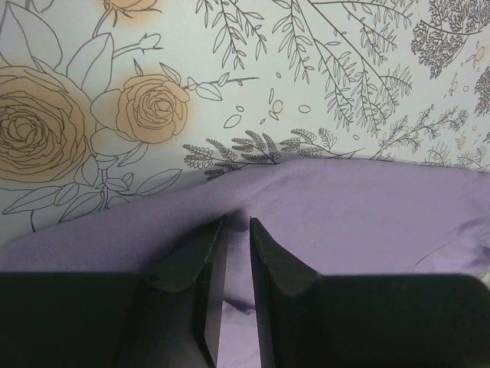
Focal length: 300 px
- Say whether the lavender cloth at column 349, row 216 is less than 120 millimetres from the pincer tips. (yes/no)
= yes
